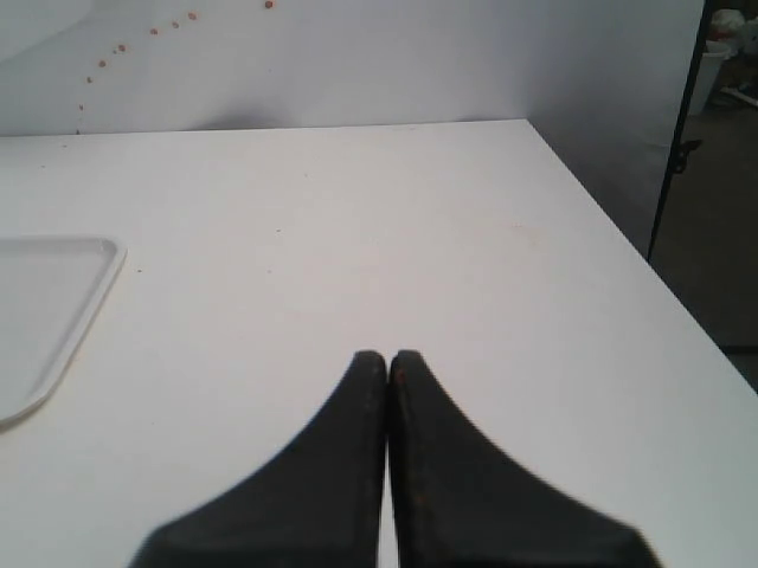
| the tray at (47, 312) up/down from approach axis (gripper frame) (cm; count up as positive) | -10.4 |
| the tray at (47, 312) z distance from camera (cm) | 41.3 |
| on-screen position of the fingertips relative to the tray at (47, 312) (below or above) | below |
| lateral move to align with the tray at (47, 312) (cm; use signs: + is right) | -23.0 |
